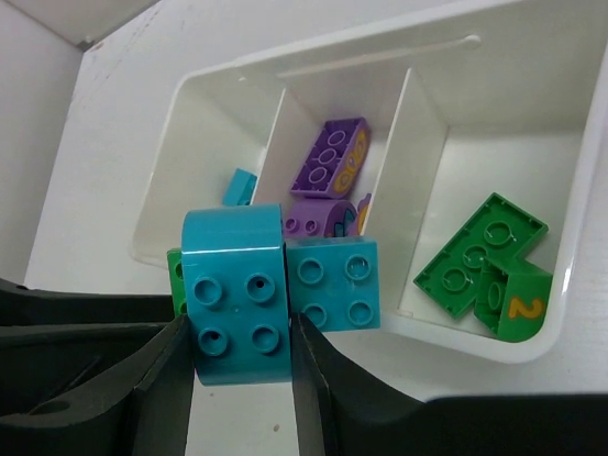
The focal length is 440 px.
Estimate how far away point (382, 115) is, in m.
0.278
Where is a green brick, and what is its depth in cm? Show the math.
Position in the image: (500, 231)
Opposite edges: (437, 302), (522, 210)
Apparent size = sqrt((522 - 437)^2 + (302 - 210)^2) = 125 px
Physical size ≈ 6.3 cm
Distance = focal length * physical size / apparent size = 440 * 6.3 / 125 = 22.2 cm
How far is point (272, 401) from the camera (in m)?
0.312
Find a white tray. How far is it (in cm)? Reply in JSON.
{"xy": [473, 92], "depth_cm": 22.4}
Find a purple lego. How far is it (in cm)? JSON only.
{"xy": [331, 167], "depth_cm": 29.1}
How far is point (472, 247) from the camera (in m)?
0.230
